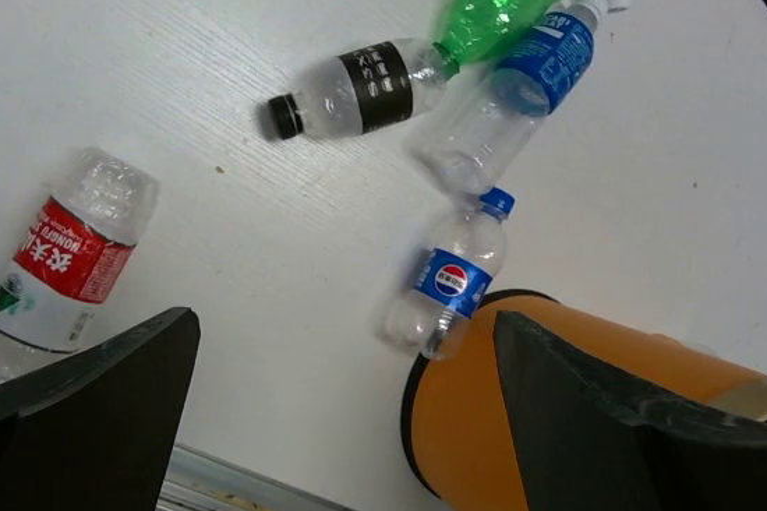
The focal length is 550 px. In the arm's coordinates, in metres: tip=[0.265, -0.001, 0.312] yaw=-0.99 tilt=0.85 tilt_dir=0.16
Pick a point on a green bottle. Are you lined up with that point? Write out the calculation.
Green bottle: at (487, 18)
Where the gripper would land, going straight down: (195, 234)
Offset right in the image ~ 0.227 m
Offset up in the image ~ 0.173 m
Image right, in the arm's axes = (cos(yaw), sin(yaw)) = (cos(-0.99), sin(-0.99)) = (0.549, -0.836)
Image up, in the arm's axes = (-sin(yaw), cos(yaw)) = (0.836, 0.549)
Move = offset right * image right + offset up * image up = 0.227 * (0.549, -0.836) + 0.173 * (0.836, 0.549) = (0.269, -0.095) m
Goal = tip + move = (0.265, -0.001) + (0.269, -0.095) = (0.534, -0.096) m
Length of the move = sqrt(0.269**2 + (-0.095)**2) = 0.285 m
Lined up (within 0.02 m)? 0.285 >= 0.02, so no
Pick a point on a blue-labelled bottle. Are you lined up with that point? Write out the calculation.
Blue-labelled bottle: at (474, 144)
Where the gripper would land, going straight down: (195, 234)
Offset right in the image ~ 0.229 m
Offset up in the image ~ 0.073 m
Image right, in the arm's axes = (cos(yaw), sin(yaw)) = (cos(-0.99), sin(-0.99)) = (0.549, -0.836)
Image up, in the arm's axes = (-sin(yaw), cos(yaw)) = (0.836, 0.549)
Move = offset right * image right + offset up * image up = 0.229 * (0.549, -0.836) + 0.073 * (0.836, 0.549) = (0.187, -0.151) m
Goal = tip + move = (0.265, -0.001) + (0.187, -0.151) = (0.452, -0.152) m
Length of the move = sqrt(0.187**2 + (-0.151)**2) = 0.240 m
Lined up (within 0.02 m)? 0.240 >= 0.02, so no
